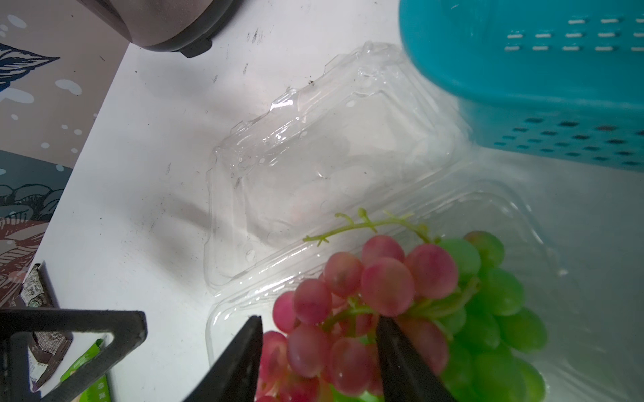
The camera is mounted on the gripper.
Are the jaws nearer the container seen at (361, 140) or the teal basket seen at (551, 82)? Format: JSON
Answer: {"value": "teal basket"}
